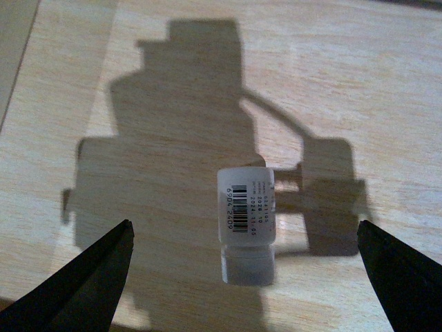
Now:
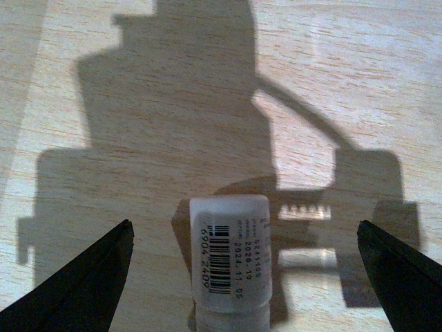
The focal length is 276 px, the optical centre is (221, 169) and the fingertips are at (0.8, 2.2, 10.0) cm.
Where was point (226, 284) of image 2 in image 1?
[245, 225]
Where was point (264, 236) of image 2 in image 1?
[271, 195]
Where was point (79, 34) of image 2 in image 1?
[133, 54]
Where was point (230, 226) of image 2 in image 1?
[247, 185]
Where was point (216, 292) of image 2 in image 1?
[237, 231]
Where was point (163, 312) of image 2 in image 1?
[194, 260]
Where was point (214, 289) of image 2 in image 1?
[236, 229]
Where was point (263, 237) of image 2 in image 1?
[270, 195]
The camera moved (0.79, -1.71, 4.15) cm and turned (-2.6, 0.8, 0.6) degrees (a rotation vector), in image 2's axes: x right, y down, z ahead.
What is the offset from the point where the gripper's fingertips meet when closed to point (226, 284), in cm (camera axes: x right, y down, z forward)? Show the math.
Same point in image 1: (245, 225)
Lens distortion: small
With the camera's turn undone = (245, 225) rotated by (2.6, -0.8, -0.6) degrees = (241, 212)
Shift in y = 212 - 284 = -72 px
Pixels from centre = 212 - 169 = 43 px
Depth = (focal length * move down - pixels from centre * move ahead) / shift = (276 * (-1.71) - 43 * 4.15) / (-72) = (-471.96 - 178.45) / (-72) = -650.41 / (-72) = 9.0 cm
Right of the camera = (x - centre x) * depth / focal length = (226 - 221) * 9.0 / 276 = 0.2 cm
Down from the camera = (y - centre y) * depth / focal length = (284 - 169) * 9.0 / 276 = 3.8 cm
Offset = (right, down, depth) - fingertips = (0.2, 3.8, 9.0) - (0.8, 2.2, 10.0) = (-0.6, 1.6, -1.0) cm
Would closing now pinch that exact spot? yes
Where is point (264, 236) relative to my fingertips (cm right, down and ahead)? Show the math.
Same point in image 1: (271, 195)
Lens distortion: small
With the camera's turn undone = (271, 195) rotated by (2.6, -0.8, -0.6) degrees = (267, 182)
Shift in y = 182 - 236 = -54 px
Pixels from centre = 182 - 169 = 13 px
Depth = (focal length * move down - pixels from centre * move ahead) / shift = (276 * (-1.71) - 13 * 4.15) / (-54) = (-471.96 - 53.95) / (-54) = -525.91 / (-54) = 9.7 cm
Right of the camera = (x - centre x) * depth / focal length = (264 - 221) * 9.7 / 276 = 1.5 cm
Down from the camera = (y - centre y) * depth / focal length = (236 - 169) * 9.7 / 276 = 2.4 cm
Offset = (right, down, depth) - fingertips = (1.5, 2.4, 9.7) - (0.8, 2.2, 10.0) = (0.7, 0.2, -0.3) cm
Would closing now pinch that exact spot? yes
